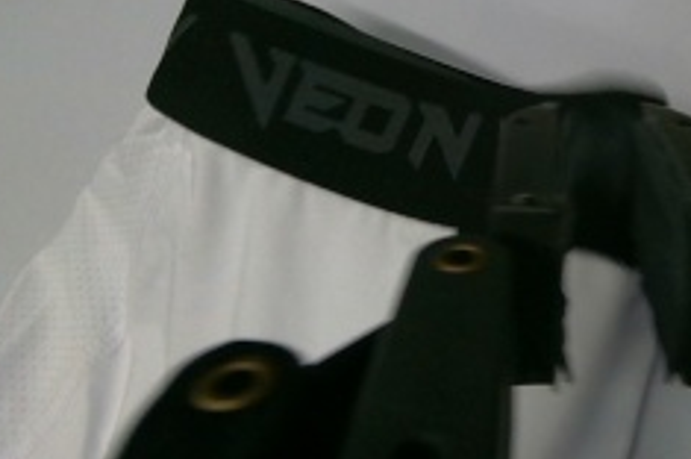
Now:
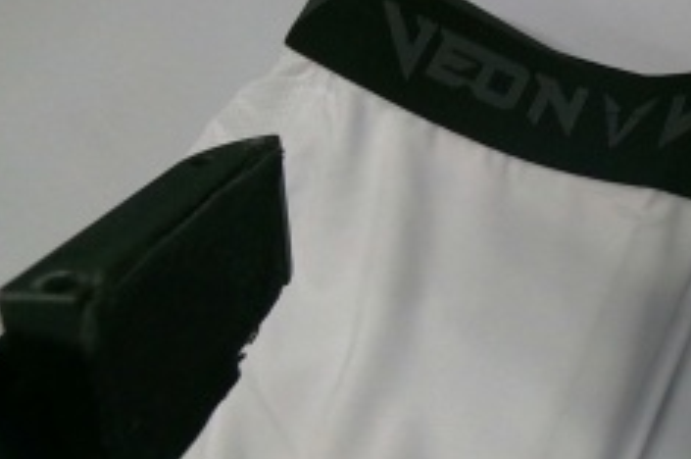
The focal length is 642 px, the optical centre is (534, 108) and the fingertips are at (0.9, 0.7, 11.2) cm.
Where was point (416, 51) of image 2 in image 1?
[272, 92]
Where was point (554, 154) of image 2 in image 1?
[437, 203]
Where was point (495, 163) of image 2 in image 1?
[373, 221]
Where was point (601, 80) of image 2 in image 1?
[496, 102]
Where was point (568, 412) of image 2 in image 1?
out of view
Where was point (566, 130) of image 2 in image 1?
[452, 172]
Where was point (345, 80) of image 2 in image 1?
[198, 136]
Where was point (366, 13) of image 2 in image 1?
[213, 52]
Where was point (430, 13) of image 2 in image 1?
[288, 43]
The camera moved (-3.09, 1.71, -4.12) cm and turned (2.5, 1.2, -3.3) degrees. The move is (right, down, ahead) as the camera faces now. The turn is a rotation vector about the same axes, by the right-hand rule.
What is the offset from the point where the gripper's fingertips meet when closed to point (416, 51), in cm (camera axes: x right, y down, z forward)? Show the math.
In image 1: (272, 92)
Lens distortion: small
Corrected for the turn = (272, 92) rotated by (-2.5, -1.2, 3.3) degrees = (257, 104)
Disparity in x = 257 - 416 = -159 px
Pixels from centre = 257 - 534 = -277 px
Depth = (focal length × move right - pixels from centre × move ahead) / disparity = (642 × (-3.09) - (-277) × (-4.12)) / (-159) = (-1983.78 - 1141.24) / (-159) = -3125.02 / (-159) = 19.7 cm
Right of the camera = (x - centre x) × depth / focal length = (416 - 534) × 19.7 / 642 = -3.6 cm
Down from the camera = (y - centre y) × depth / focal length = (51 - 108) × 19.7 / 642 = -1.7 cm
Offset = (right, down, depth) - fingertips = (-3.6, -1.7, 19.7) - (0.9, 0.7, 11.2) = (-4.5, -2.4, 8.5) cm
Between the fingers? no
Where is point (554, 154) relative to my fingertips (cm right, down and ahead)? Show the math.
In image 1: (437, 203)
Lens distortion: small
Corrected for the turn = (437, 203) rotated by (-2.5, -1.2, 3.3) degrees = (416, 226)
Disparity in x = 416 - 554 = -138 px
Pixels from centre = 416 - 534 = -118 px
Depth = (focal length × move right - pixels from centre × move ahead) / disparity = (642 × (-3.09) - (-118) × (-4.12)) / (-138) = (-1983.78 - 486.16) / (-138) = -2469.94 / (-138) = 17.9 cm
Right of the camera = (x - centre x) × depth / focal length = (554 - 534) × 17.9 / 642 = 0.6 cm
Down from the camera = (y - centre y) × depth / focal length = (154 - 108) × 17.9 / 642 = 1.3 cm
Offset = (right, down, depth) - fingertips = (0.6, 1.3, 17.9) - (0.9, 0.7, 11.2) = (-0.3, 0.6, 6.7) cm
Between the fingers? no
